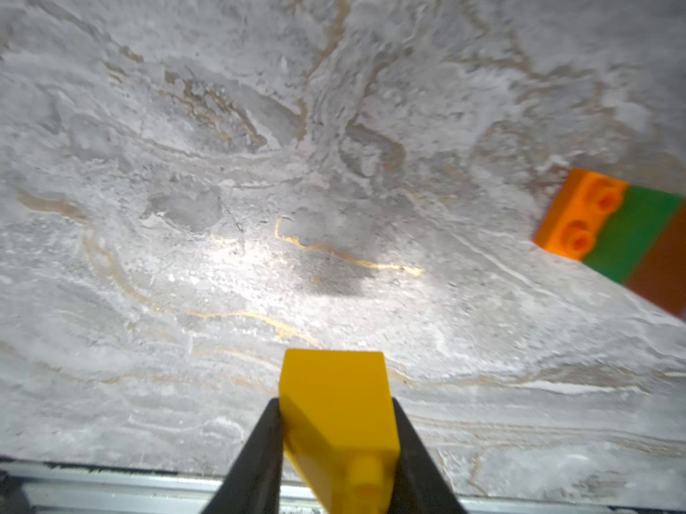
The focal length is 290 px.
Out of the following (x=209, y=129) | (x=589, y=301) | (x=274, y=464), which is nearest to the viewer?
(x=274, y=464)

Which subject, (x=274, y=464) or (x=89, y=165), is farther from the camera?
(x=89, y=165)

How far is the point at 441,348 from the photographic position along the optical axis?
152mm

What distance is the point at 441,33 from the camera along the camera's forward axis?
0.10 m

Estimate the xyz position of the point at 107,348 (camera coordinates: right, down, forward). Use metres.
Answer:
(-0.124, 0.045, 0.150)

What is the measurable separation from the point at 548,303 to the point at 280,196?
135 mm

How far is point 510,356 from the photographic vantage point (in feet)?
0.51

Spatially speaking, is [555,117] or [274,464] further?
[555,117]

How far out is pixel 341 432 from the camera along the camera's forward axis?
0.240 ft

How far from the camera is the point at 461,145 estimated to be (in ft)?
0.37

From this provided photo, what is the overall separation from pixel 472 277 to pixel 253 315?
10.7 centimetres

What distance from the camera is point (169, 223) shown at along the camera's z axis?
12.4 centimetres

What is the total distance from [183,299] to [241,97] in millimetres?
91

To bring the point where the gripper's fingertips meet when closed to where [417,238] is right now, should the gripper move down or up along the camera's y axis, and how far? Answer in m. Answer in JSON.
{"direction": "up", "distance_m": 0.057}

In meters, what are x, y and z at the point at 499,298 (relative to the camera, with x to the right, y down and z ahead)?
(0.075, 0.019, 0.141)

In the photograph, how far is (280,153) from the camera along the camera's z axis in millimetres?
114

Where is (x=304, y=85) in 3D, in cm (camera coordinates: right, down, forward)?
(-1.4, -5.9, 10.5)

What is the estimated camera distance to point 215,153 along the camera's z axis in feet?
0.37

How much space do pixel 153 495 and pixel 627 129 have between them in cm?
32.2

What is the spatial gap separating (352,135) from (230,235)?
66mm

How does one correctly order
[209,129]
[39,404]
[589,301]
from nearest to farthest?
[209,129] → [589,301] → [39,404]

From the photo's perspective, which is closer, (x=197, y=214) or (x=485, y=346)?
(x=197, y=214)

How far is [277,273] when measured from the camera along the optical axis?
134 millimetres

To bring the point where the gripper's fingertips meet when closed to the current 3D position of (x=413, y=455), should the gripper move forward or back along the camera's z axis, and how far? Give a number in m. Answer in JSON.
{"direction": "back", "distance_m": 0.026}

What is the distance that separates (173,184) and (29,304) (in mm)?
101

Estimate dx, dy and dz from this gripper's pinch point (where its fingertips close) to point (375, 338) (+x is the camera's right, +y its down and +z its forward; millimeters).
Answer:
(18, -10, 53)

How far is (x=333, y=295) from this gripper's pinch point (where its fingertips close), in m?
0.05
